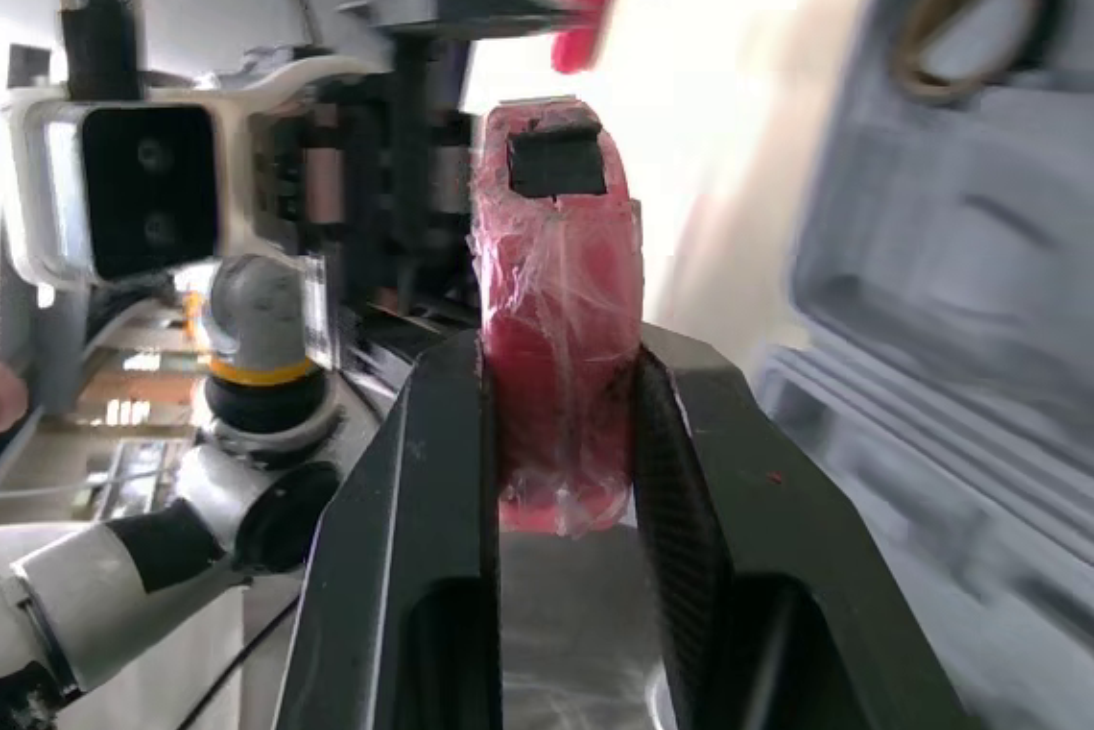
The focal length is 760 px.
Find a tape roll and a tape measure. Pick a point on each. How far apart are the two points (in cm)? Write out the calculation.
Tape roll: pixel (960, 18), depth ≈ 20.0 cm
Tape measure: pixel (557, 346), depth ≈ 8.3 cm
Difference in the image plane ≈ 14.2 cm
Depth difference = 20.0 - 8.3 = 11.7 cm
Total distance = sqrt(difference in the image plane^2 + depth difference^2) = sqrt(14.2^2 + 11.7^2) = 18.4 cm
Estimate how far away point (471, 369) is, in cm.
8.1
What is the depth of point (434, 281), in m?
0.212
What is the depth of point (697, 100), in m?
0.338
